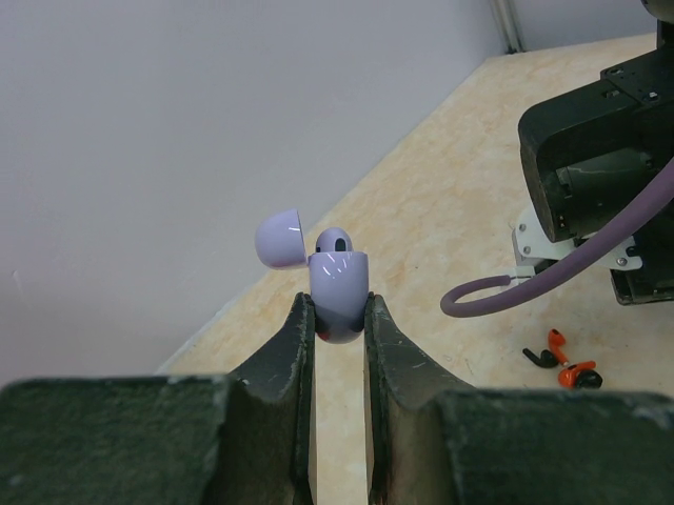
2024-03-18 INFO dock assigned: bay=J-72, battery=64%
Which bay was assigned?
Bay J-72
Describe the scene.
A dark gripper holds a glossy lavender object above a light wooden surface beside a plain grey wall. Black machinery with a thick purple cable is on the right. A few small red and black pieces lie on the surface below it.
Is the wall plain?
Yes, the wall is plain.
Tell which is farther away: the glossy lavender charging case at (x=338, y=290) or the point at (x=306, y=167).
The point at (x=306, y=167), by depth.
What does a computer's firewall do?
Filters network traffic
